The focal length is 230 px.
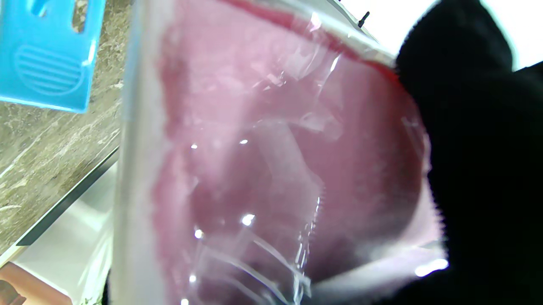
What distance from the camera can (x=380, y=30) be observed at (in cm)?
100.2

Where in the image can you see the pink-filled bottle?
(275, 148)

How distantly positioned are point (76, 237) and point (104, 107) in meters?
0.333

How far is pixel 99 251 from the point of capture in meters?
0.483

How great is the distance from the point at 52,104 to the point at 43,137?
0.221 metres

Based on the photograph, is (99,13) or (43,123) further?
(43,123)

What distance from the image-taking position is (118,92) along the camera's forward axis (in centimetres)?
31.4

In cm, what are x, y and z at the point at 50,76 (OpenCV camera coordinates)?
(-7.8, -2.8, 8.4)

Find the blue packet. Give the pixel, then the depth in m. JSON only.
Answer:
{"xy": [47, 55], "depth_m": 0.082}

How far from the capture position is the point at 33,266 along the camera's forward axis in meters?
0.431

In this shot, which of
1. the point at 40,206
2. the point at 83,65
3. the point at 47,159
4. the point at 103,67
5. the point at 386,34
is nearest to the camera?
the point at 83,65

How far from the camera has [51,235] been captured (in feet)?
1.492

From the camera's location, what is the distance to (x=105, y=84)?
274 mm

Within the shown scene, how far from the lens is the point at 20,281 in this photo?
16.40 inches

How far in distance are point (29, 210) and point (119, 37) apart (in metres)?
0.297

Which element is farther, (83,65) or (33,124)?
(33,124)

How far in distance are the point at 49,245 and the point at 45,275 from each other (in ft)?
0.182

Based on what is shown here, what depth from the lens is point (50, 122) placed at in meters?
0.237

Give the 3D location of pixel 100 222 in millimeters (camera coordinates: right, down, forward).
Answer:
(-352, 153, 497)
